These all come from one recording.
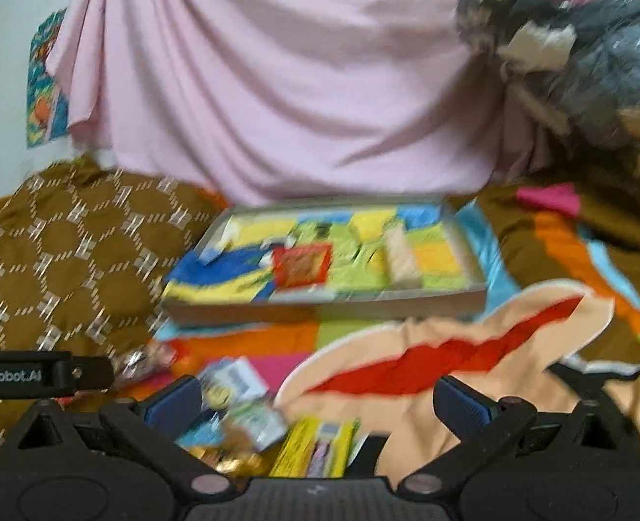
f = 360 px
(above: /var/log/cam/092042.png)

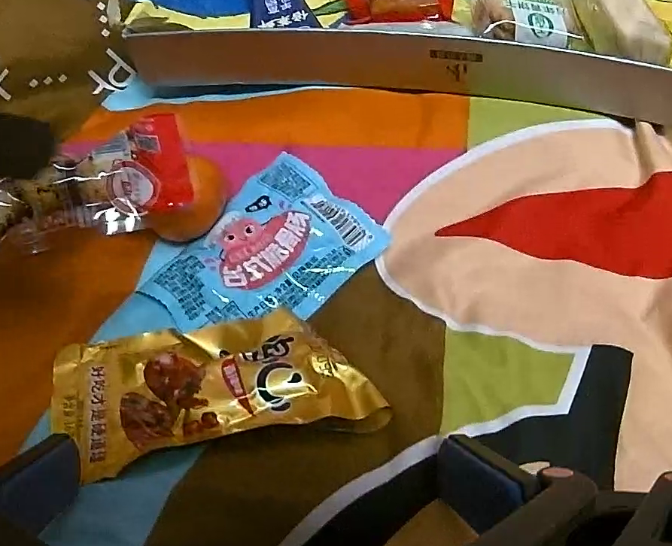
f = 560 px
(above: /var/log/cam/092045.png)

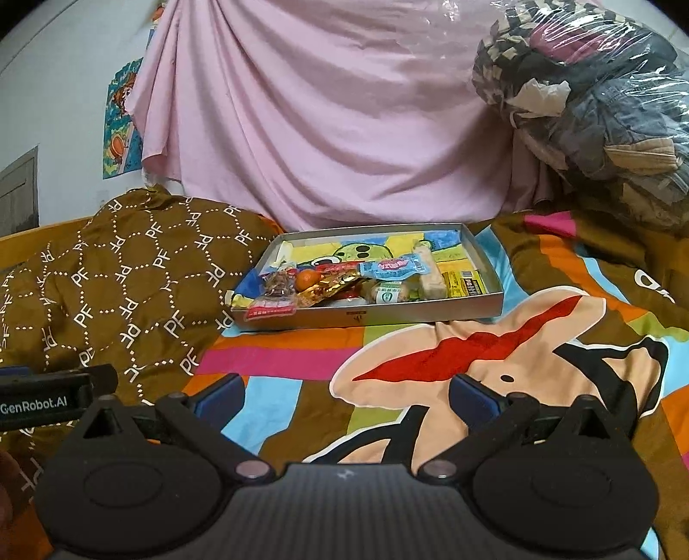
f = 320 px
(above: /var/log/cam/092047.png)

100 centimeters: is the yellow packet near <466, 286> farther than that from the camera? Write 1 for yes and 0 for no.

0

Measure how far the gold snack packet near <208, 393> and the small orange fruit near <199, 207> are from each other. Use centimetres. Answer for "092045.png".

About 8.1 centimeters.

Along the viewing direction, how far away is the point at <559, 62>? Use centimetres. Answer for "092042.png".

It's about 33.5 centimeters away.

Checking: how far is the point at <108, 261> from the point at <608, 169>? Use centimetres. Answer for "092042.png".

Close to 69.2 centimeters.

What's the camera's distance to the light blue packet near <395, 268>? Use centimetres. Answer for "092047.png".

Its depth is about 41.4 centimeters.

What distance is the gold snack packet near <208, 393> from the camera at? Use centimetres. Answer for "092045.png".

The gold snack packet near <208, 393> sits about 16.1 centimeters away.

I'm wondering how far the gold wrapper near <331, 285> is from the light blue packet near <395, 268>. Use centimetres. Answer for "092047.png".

8.5 centimeters or so.

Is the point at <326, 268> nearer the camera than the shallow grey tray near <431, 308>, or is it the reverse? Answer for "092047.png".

The shallow grey tray near <431, 308> is in front.

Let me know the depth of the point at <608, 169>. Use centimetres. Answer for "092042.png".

38.7 centimeters.

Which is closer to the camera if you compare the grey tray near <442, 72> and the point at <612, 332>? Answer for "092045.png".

Pretty sure it's the point at <612, 332>.

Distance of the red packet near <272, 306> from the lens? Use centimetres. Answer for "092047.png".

38.4 centimeters from the camera.

